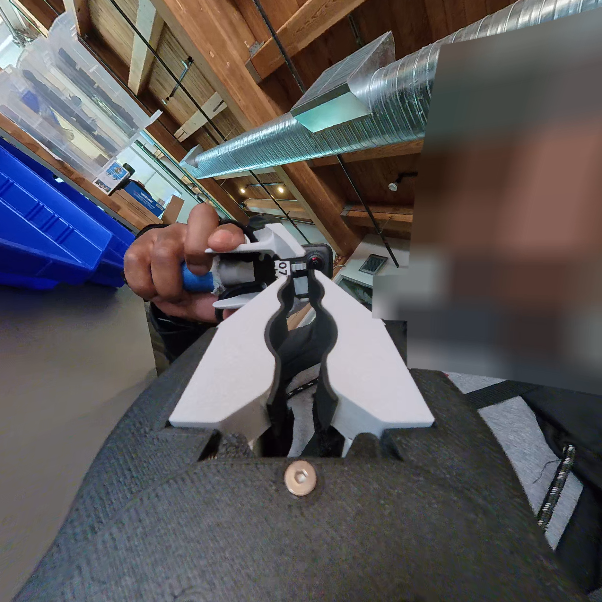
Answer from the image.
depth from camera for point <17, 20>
roughly 475.4 cm
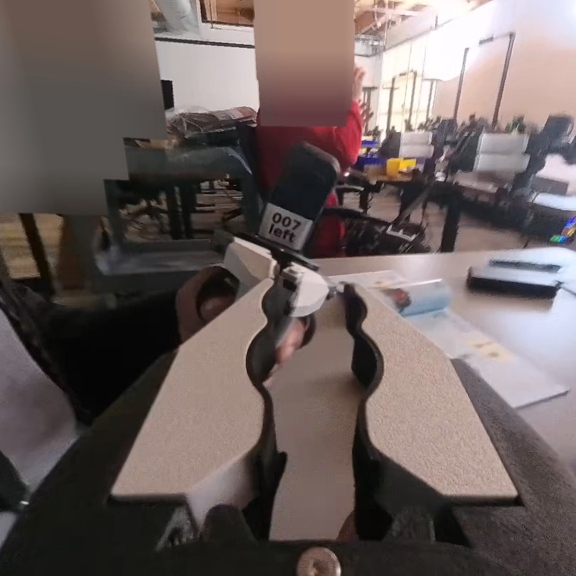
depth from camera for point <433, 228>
roughly 419.5 cm
